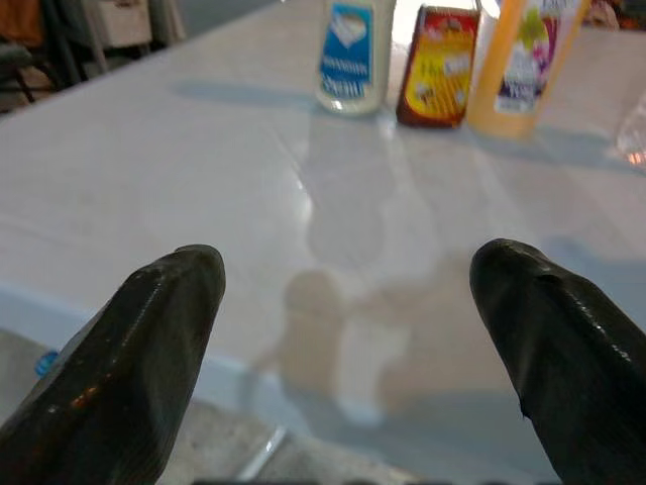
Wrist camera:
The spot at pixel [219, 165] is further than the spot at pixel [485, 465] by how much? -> about 0.128 m
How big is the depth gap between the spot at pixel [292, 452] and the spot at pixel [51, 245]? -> about 0.625 m
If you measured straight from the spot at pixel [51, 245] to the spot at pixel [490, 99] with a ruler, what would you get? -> about 0.305 m
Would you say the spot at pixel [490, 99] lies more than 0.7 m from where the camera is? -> nope
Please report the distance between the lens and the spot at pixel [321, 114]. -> about 0.340 m
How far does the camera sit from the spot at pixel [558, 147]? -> about 0.327 m
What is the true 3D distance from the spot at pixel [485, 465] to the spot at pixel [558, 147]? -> about 0.273 m
